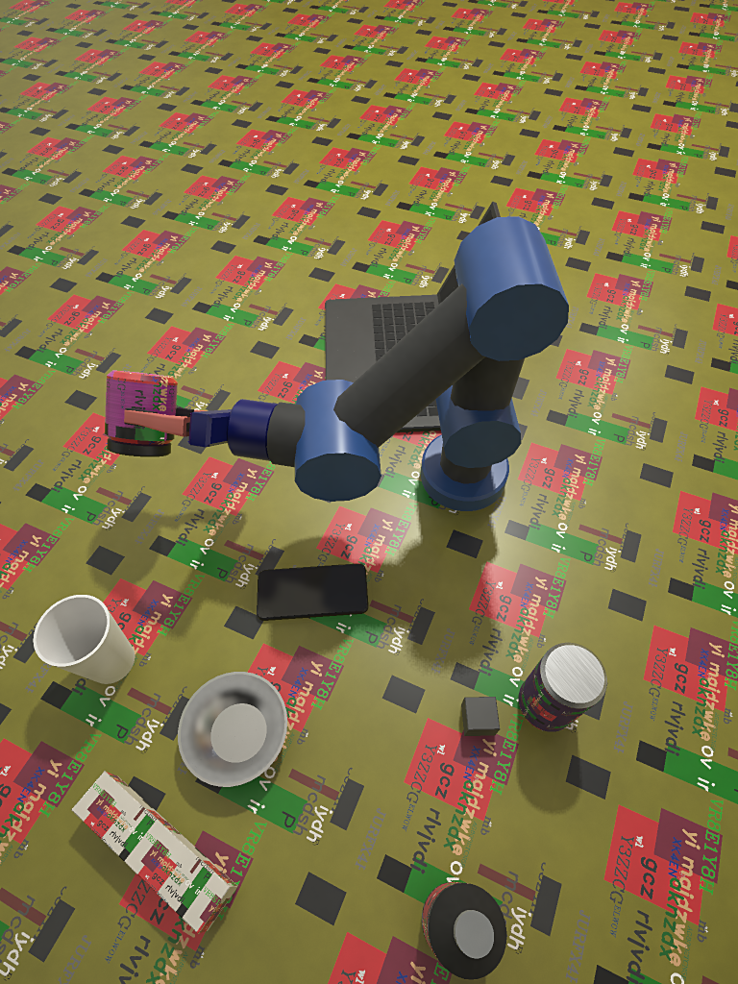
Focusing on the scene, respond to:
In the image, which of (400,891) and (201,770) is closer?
(400,891)

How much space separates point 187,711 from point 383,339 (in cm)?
65.6

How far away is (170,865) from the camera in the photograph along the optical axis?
1.905 ft

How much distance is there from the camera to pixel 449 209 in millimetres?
1239

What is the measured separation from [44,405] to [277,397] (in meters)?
0.38

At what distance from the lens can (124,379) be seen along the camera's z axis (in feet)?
2.20

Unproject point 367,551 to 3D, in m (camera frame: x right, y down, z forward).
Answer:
(-0.002, 0.081, 0.808)

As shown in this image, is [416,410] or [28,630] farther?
[28,630]

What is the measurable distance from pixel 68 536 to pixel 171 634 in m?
0.22

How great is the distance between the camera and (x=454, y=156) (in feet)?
4.43

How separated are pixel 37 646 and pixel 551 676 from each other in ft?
1.76

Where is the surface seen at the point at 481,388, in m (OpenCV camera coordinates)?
(0.127, -0.116, 0.665)

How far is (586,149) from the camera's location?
135.8cm

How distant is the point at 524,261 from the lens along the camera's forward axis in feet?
1.79

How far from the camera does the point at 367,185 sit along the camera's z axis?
4.236 feet

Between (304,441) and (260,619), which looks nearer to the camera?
(304,441)

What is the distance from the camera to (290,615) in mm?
751
